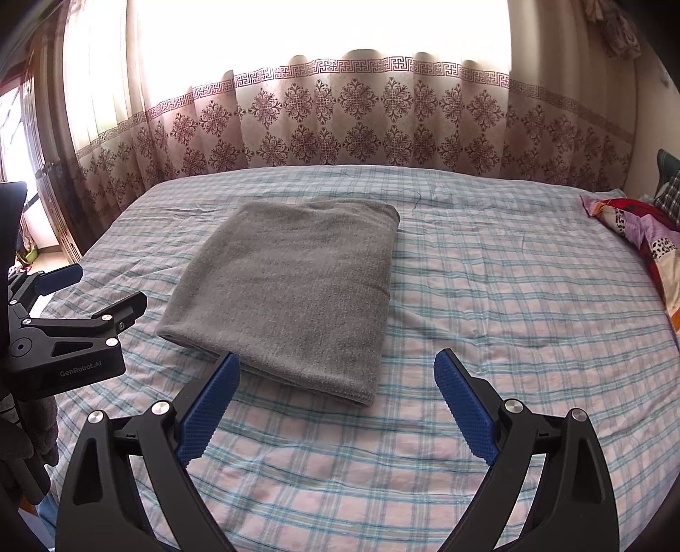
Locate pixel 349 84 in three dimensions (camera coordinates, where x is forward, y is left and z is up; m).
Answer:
(0.665, -0.039, 0.628)

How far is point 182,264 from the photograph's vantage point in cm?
38.2

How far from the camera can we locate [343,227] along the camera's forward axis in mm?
314

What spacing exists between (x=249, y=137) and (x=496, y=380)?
0.93m

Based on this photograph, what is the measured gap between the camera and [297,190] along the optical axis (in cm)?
51.1

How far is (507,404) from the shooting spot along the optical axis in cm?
6.0

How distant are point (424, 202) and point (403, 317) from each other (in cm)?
28.4

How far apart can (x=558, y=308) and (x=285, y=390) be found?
338 millimetres

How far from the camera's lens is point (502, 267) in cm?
31.5

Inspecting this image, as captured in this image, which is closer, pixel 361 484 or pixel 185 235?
pixel 361 484

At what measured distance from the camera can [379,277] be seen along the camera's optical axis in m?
0.26

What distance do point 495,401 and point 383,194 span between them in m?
0.46

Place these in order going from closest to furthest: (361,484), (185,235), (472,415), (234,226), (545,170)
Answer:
(472,415)
(361,484)
(234,226)
(185,235)
(545,170)

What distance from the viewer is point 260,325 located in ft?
0.77

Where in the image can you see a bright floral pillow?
(638, 229)

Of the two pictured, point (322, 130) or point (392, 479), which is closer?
point (392, 479)

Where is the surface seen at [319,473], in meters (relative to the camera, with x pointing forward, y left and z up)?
(0.160, 0.013, -0.147)

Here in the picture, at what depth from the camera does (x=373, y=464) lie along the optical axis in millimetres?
164
